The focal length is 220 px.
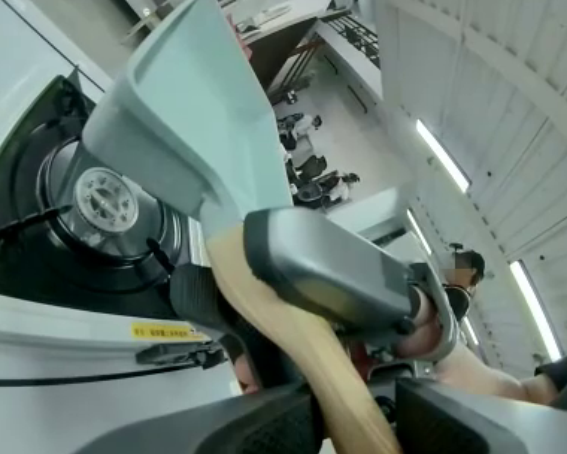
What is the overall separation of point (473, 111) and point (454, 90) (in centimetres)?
40.4

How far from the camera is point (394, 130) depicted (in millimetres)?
4128

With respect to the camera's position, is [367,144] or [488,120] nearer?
[488,120]

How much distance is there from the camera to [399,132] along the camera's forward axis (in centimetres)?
398.2

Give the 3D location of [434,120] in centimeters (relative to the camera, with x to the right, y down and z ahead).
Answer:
(209.3, -171.7, 278.1)

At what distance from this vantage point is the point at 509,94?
1277 mm

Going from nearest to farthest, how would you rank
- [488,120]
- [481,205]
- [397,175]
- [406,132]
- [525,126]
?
[525,126], [488,120], [481,205], [406,132], [397,175]

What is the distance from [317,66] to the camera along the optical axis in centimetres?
533.1

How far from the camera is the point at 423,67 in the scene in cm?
248.3

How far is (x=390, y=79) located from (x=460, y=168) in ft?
7.197

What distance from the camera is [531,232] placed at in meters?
1.444

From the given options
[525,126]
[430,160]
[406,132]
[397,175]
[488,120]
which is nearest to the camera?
[525,126]

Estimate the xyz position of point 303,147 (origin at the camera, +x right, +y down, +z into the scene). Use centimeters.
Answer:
(38.1, -173.8, 494.9)

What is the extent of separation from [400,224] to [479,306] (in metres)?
2.632

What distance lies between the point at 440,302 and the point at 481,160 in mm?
3077

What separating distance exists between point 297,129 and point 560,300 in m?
5.316

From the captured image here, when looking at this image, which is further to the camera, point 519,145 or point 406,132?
point 406,132

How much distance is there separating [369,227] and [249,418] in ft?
18.018

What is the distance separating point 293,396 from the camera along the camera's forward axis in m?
0.073

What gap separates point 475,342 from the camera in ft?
10.349

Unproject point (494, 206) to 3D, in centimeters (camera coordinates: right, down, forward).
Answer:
(254.2, -39.2, 202.3)

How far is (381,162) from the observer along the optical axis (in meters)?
4.367

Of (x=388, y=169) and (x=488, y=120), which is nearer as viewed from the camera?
(x=488, y=120)
